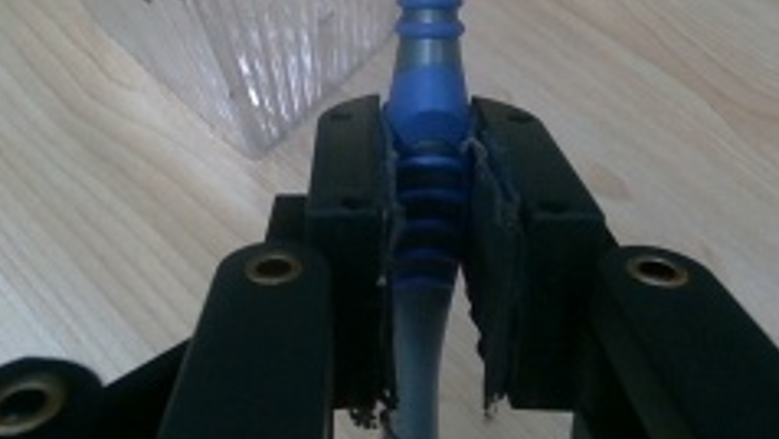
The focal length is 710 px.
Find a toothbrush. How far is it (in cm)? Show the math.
Position in the image: (427, 103)
Endpoints: (387, 126), (469, 128)
Apparent size = √((469 − 387)² + (128 − 126)²) = 82 px
Real size ≈ 1.2 cm
Distance from the camera = focal length × real size ÷ apparent size = 710 × 1.2 ÷ 82 = 10.4 cm
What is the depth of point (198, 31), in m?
0.174
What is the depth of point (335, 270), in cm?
7.7
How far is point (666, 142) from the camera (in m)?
0.255
